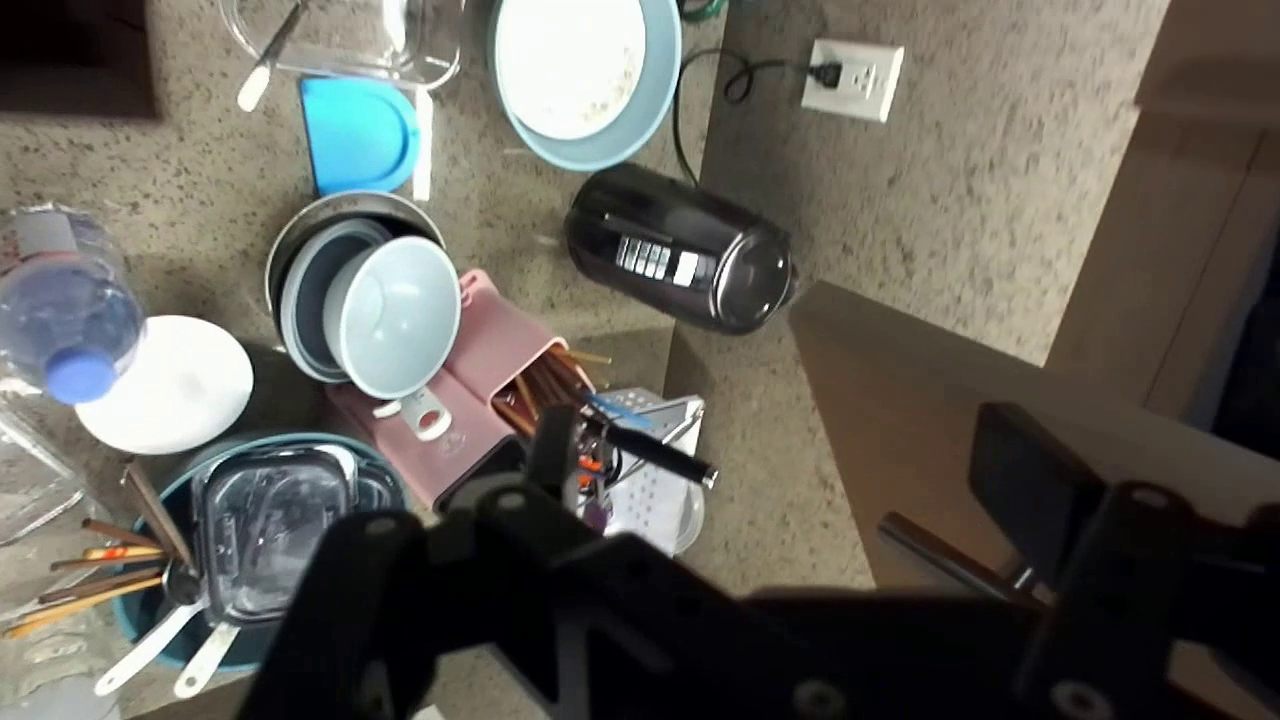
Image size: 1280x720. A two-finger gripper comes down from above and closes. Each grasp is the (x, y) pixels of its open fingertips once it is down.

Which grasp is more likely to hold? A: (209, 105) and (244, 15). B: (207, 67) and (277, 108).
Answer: B

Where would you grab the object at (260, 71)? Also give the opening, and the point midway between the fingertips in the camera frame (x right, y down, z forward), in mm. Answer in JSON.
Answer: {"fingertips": [[235, 57], [274, 85]], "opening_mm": 32, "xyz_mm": [-307, -229, 578]}

